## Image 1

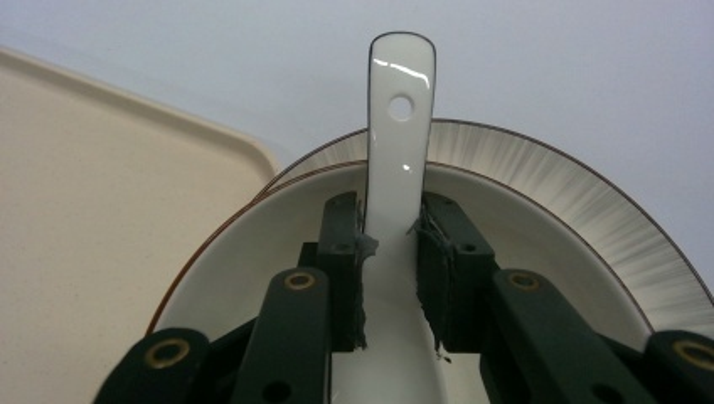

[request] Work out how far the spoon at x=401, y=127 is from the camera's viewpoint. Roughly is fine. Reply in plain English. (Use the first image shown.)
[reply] The camera is 9 cm from the spoon at x=401, y=127.
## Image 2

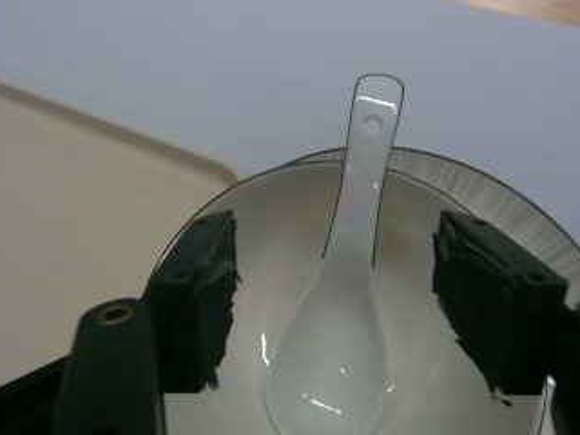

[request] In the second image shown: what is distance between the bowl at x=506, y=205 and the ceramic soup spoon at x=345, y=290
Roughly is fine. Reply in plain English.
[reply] It comes to 10 cm.
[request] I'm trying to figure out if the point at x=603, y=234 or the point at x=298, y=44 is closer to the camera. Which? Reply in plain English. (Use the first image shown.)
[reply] Looks like the point at x=603, y=234.
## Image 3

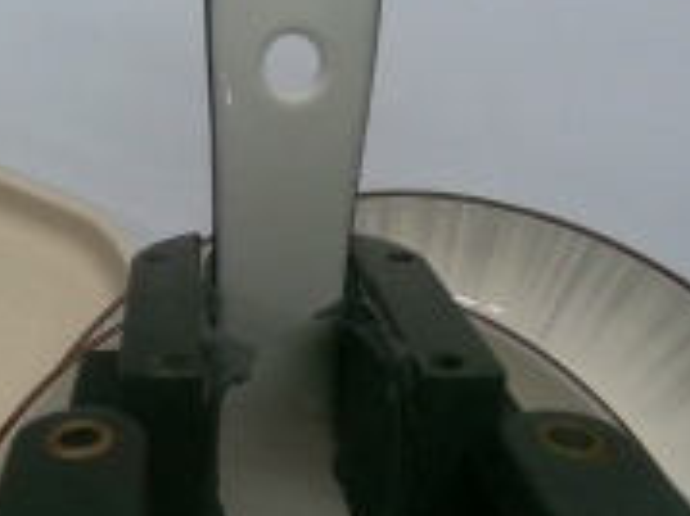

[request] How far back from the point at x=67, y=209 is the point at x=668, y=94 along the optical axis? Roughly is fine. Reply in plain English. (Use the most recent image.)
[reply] It's 5 cm deeper.
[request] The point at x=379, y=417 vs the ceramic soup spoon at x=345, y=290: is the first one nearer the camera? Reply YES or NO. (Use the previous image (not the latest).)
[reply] YES
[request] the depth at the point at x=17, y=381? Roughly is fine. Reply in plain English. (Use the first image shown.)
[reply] Roughly 14 cm from the viewpoint.
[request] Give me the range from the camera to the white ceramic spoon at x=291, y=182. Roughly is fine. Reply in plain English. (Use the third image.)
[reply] Approximately 9 cm.
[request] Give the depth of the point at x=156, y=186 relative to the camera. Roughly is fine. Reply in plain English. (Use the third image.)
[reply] I'd say 24 cm.
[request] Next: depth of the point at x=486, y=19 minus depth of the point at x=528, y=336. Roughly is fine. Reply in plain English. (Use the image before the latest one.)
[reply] Something like 24 cm.
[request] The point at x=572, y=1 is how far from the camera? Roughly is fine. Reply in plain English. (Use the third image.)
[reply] 29 cm.
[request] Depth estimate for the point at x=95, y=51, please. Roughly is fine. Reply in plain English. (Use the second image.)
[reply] 30 cm, roughly.
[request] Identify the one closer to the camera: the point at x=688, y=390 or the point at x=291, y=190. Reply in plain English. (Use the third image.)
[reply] Going with the point at x=291, y=190.
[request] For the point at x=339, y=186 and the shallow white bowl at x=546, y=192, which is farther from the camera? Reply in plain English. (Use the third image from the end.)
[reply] The shallow white bowl at x=546, y=192, by depth.
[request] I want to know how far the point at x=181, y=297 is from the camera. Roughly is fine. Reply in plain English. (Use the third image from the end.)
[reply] Looks like 9 cm.
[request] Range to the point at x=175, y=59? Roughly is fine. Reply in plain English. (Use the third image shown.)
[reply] Close to 26 cm.
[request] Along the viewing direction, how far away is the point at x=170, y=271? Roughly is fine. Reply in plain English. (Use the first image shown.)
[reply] Around 16 cm.
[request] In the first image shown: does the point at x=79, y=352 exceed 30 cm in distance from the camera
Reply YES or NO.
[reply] NO
